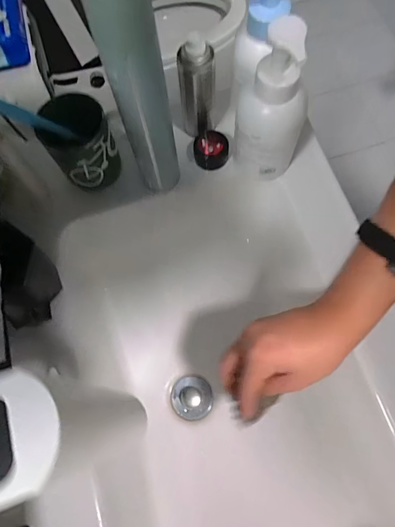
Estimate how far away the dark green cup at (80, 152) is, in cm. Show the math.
Endpoints: (52, 98), (114, 182)
Physical size ≈ 12.9 cm
Apparent size = sqrt((114 - 52)^2 + (182 - 98)^2) = 104 px
Focal length ≈ 360 px
Depth = focal length * physical size / apparent size = 360 * 12.9 / 104 = 44.7 cm
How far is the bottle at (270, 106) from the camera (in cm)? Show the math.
Endpoints: (301, 18), (249, 174)
Physical size ≈ 18.2 cm
Apparent size = sqrt((301 - 249)^2 + (174 - 18)^2) = 164 px
Depth = focal length * physical size / apparent size = 360 * 18.2 / 164 = 40.0 cm
